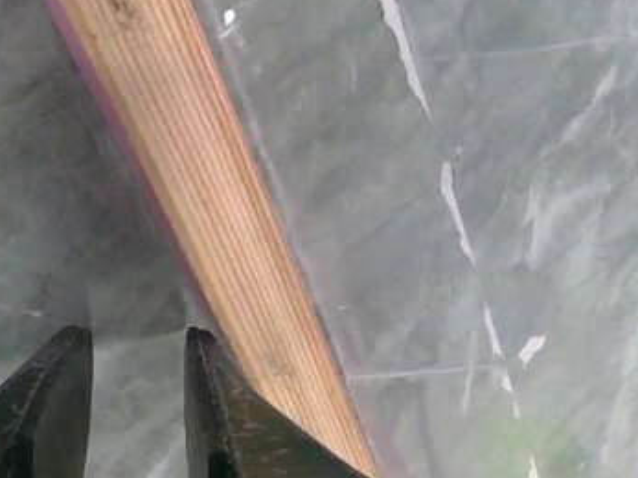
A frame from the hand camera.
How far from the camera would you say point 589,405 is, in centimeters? roughly 23.1 cm
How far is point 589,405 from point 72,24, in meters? roughly 0.175 m
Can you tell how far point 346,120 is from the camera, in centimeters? roughly 15.5 cm
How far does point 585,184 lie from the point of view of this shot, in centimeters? roughly 19.4 cm
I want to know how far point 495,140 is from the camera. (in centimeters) roughly 17.5 cm
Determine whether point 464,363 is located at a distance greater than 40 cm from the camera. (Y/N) N
